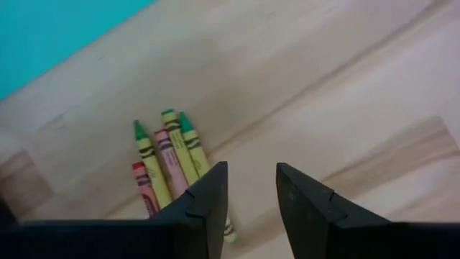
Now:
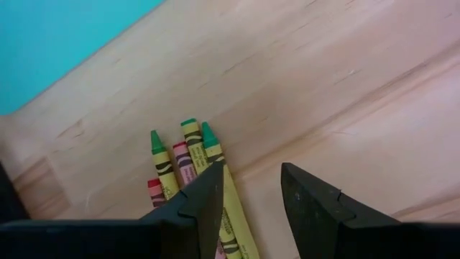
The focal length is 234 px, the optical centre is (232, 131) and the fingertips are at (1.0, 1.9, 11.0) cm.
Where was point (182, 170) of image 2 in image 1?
[164, 153]
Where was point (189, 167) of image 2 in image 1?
[170, 150]
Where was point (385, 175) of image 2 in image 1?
[320, 148]
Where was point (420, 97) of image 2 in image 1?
[343, 89]
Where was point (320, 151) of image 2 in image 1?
[272, 133]
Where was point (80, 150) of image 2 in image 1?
[63, 141]
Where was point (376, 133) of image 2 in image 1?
[313, 117]
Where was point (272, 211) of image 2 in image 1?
[237, 183]
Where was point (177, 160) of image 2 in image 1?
[159, 144]
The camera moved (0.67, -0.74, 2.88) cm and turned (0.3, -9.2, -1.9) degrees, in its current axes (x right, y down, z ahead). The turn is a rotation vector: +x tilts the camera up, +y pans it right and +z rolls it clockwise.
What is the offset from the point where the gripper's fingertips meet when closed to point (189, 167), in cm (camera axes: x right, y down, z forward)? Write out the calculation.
In image 1: (170, 150)
Lens distortion: small
Corrected for the turn = (170, 150) rotated by (-0.3, 9.2, 1.9) degrees = (208, 149)
Disparity in x = 208 - 189 = 19 px
Pixels from centre = 208 - 232 = -24 px
Depth = (focal length * move right - pixels from centre * move ahead) / disparity = (234 * 0.67 - (-24) * 2.88) / 19 = (156.78 - (-69.12)) / 19 = 225.9 / 19 = 11.9 cm
Right of the camera = (x - centre x) * depth / focal length = (189 - 232) * 11.9 / 234 = -2.2 cm
Down from the camera = (y - centre y) * depth / focal length = (167 - 131) * 11.9 / 234 = 1.8 cm
Offset = (right, down, depth) - fingertips = (-2.2, 1.8, 11.9) - (1.0, 1.9, 11.0) = (-3.2, -0.1, 0.9) cm
Is that point where the fingertips would close? maybe
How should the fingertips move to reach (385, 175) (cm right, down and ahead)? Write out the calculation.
In image 1: (320, 148)
Lens distortion: small
Corrected for the turn = (320, 148) rotated by (-0.3, 9.2, 1.9) degrees = (365, 154)
Disparity in y = 154 - 175 = -21 px
Pixels from centre = 154 - 131 = 23 px
Depth = (focal length * move down - pixels from centre * move ahead) / disparity = (234 * (-0.74) - 23 * 2.88) / (-21) = (-173.16 - 66.24) / (-21) = -239.4 / (-21) = 11.4 cm
Right of the camera: about 7.6 cm
Down from the camera: about 2.2 cm
Offset = (right, down, depth) - fingertips = (7.6, 2.2, 11.4) - (1.0, 1.9, 11.0) = (6.6, 0.3, 0.4) cm
Is that point where the fingertips would close? no
